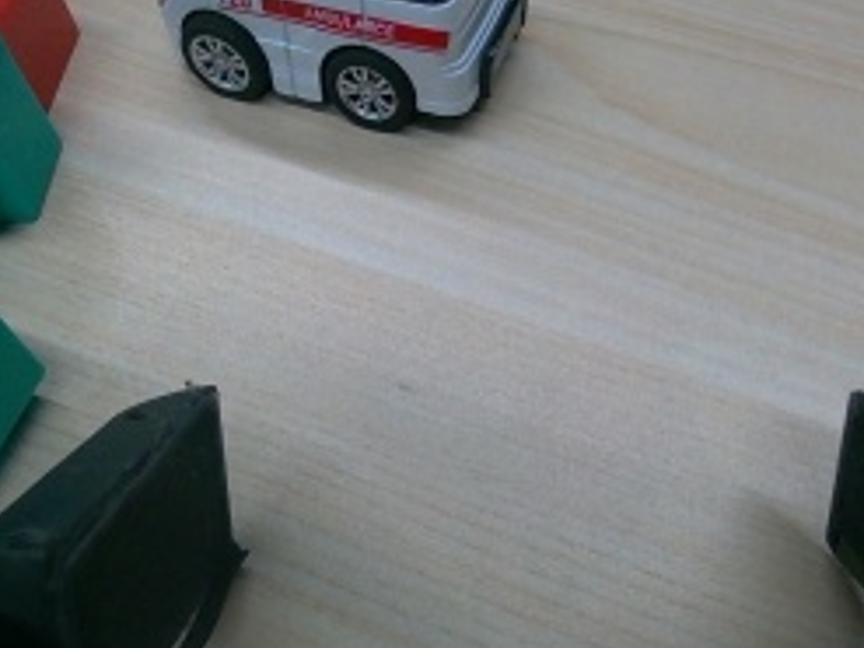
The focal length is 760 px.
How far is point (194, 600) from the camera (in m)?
0.079
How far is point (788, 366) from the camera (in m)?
0.117
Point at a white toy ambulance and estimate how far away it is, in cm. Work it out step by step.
Position in the image: (379, 36)
Edge pixels: (180, 45), (508, 45)
Span in pixels = 508 - 180 = 328 px
Real span ≈ 5.9 cm
Distance from the camera = focal length × real span / span in pixels = 760 × 5.9 / 328 = 13.7 cm
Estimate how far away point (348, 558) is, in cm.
10.1
